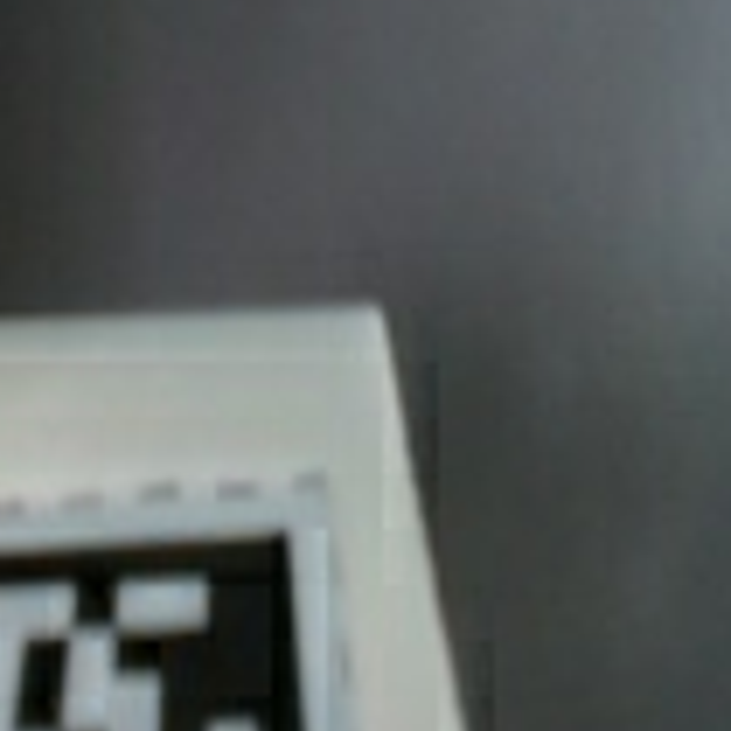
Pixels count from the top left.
1. What's the 3D distance the spot at (525, 518) to the spot at (219, 73), in inches? A rough figure will do.
2 inches
2. Would you say the spot at (476, 121) lies more than 4 inches from where the camera is? Return a boolean.
true
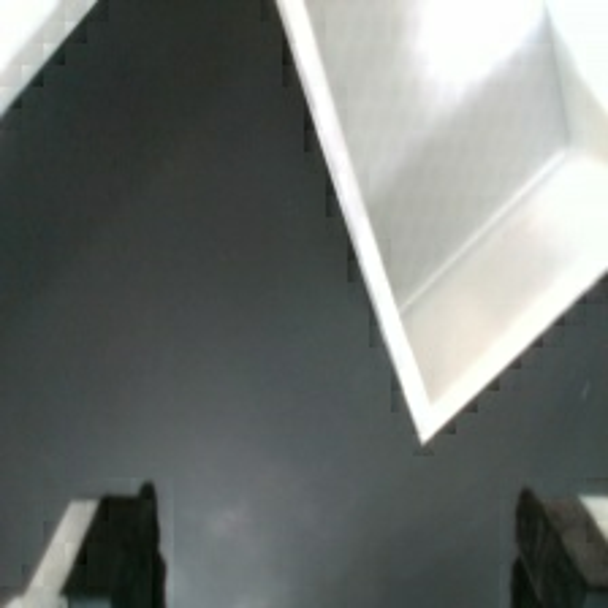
3. What's the 3D distance the spot at (104, 223) to the spot at (175, 33), in inches? A rough figure will do.
2 inches
4. Would you say the spot at (104, 223) lies more than 3 inches from where the camera is? Return a boolean.
true
